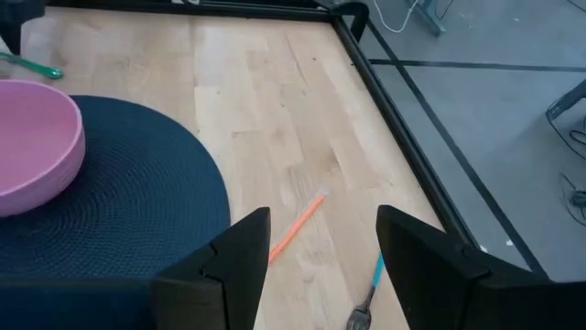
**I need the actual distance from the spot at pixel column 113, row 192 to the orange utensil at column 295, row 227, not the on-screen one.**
21.1 centimetres

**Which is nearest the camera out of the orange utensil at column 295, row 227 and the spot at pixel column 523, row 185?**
the orange utensil at column 295, row 227

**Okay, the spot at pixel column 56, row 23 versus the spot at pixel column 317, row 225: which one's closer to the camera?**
the spot at pixel column 317, row 225

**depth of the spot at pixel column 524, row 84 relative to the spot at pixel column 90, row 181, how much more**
217.9 centimetres

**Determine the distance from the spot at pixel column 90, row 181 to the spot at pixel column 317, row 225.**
26.8 centimetres

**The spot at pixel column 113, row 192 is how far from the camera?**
33.3 centimetres

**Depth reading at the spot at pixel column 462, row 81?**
236.6 centimetres

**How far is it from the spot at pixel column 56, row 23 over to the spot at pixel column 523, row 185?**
222.6 centimetres

